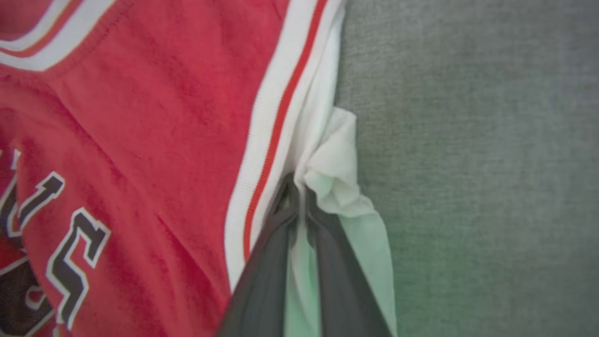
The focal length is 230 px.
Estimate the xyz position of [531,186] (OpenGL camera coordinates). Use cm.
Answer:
(8.6, -0.8, -8.0)

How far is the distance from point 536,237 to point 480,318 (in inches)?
1.58

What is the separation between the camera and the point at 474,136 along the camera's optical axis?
0.083 m

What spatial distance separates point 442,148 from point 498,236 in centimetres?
4.1

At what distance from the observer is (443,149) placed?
0.281 ft

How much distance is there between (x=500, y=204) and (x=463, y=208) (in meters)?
0.013

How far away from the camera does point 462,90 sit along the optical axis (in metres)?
0.080

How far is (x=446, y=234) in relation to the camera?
0.294 feet

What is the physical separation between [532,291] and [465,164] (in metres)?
0.057

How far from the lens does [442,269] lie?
91 mm

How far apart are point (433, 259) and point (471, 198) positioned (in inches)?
1.13

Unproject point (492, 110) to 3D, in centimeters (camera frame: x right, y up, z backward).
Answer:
(7.0, 2.0, -8.0)

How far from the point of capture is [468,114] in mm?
82

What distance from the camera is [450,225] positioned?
0.089m

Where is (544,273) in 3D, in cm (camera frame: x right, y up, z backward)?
(9.5, -4.2, -8.1)

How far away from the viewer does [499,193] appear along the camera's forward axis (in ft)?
0.273

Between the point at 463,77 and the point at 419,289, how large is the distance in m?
0.085

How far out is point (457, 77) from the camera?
3.12 inches
